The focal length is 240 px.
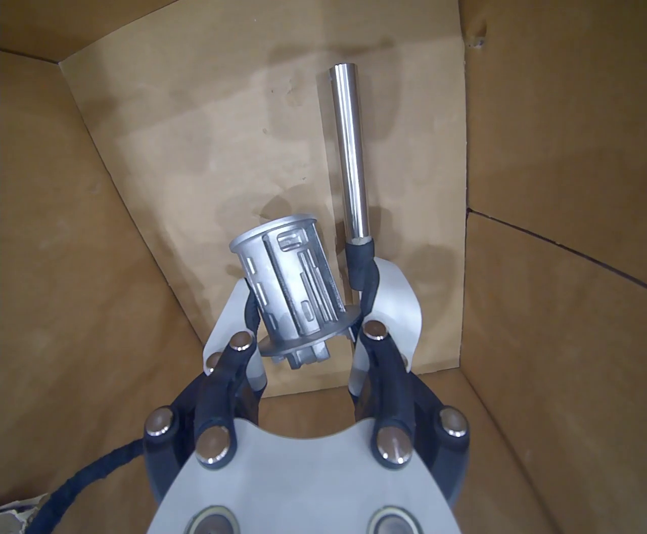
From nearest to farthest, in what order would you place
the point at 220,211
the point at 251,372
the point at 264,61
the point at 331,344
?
the point at 251,372
the point at 264,61
the point at 220,211
the point at 331,344

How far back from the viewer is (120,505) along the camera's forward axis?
0.112 metres

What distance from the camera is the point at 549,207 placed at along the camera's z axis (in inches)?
3.53

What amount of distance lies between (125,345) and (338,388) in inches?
6.89

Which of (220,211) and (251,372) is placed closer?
(251,372)

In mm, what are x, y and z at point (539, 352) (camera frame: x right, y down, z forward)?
(109, 40, 113)

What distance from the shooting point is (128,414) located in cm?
12.9

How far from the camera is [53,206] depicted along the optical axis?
0.111 m

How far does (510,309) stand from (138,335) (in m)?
0.218

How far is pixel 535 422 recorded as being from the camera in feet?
0.410

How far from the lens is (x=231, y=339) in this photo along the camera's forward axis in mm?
91

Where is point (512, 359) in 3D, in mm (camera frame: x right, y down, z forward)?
(114, 51, 137)

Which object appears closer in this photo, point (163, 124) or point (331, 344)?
point (163, 124)

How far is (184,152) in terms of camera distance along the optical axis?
14.1 centimetres

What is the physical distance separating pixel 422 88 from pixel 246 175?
0.111m

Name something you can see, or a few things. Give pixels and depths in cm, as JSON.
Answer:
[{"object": "box", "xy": [530, 150], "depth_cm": 9.1}, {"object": "rod", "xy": [349, 150], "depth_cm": 12.9}, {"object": "cylinder", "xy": [289, 273], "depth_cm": 10.6}]

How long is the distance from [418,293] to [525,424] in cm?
9.8

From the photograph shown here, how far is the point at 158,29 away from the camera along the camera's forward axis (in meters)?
0.112
